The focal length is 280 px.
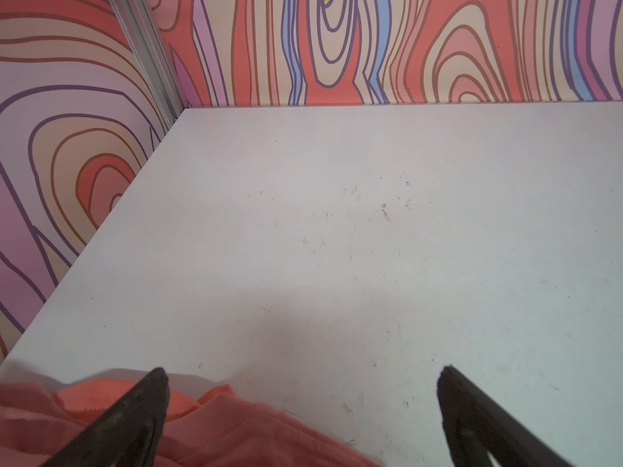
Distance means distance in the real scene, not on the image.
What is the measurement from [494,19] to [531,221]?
273 millimetres

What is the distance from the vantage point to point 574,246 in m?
0.246

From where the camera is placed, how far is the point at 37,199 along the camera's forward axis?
267 mm

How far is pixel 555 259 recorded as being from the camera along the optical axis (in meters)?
0.240

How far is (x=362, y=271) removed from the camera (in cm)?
24.4

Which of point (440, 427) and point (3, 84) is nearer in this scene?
point (440, 427)

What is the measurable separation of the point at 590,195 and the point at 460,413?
31.5 centimetres

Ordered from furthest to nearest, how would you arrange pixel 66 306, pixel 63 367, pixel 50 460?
pixel 66 306 > pixel 63 367 > pixel 50 460

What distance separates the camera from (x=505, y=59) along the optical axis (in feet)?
1.292

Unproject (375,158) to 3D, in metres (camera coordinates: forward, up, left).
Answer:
(0.338, 0.086, -0.077)

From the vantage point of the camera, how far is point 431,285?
0.232 metres

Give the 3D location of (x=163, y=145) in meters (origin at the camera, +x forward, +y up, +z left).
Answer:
(0.387, 0.118, 0.213)

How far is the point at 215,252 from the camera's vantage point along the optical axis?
0.265 m

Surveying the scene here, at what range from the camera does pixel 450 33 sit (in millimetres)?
378

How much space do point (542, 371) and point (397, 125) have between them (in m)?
0.296

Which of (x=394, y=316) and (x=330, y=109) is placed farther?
(x=330, y=109)

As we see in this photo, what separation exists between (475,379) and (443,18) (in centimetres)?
40.7

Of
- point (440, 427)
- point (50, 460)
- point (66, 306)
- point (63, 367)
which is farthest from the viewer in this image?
point (66, 306)

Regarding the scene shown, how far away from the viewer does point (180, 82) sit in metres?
0.455

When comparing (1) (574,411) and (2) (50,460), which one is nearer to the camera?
(2) (50,460)

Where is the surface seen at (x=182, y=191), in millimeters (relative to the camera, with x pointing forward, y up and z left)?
(323, 47, 154)

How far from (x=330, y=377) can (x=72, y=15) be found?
446 mm

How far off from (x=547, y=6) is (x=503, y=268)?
34.3 centimetres
